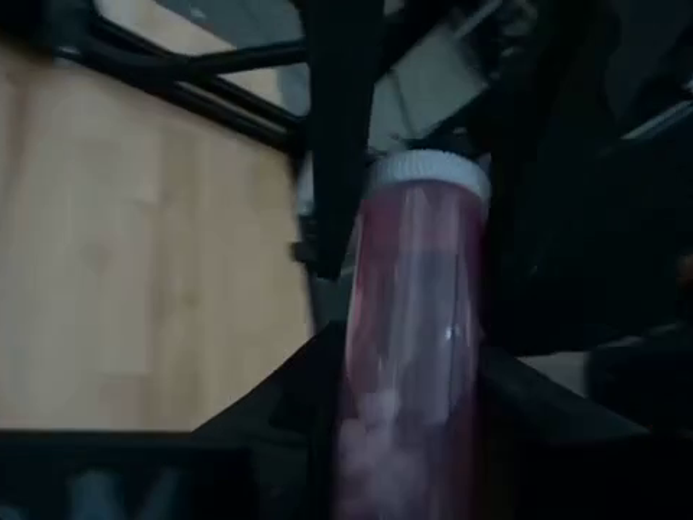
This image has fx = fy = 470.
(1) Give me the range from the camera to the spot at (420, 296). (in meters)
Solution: It's roughly 0.081 m from the lens.
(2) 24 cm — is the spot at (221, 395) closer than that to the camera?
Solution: No.
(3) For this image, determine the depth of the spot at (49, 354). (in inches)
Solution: 15.1 in or so.
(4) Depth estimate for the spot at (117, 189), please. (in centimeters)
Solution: Its depth is about 49.7 cm.
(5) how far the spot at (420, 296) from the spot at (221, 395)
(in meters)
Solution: 0.434 m
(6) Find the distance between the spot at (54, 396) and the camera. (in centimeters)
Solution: It's roughly 37.0 cm from the lens.
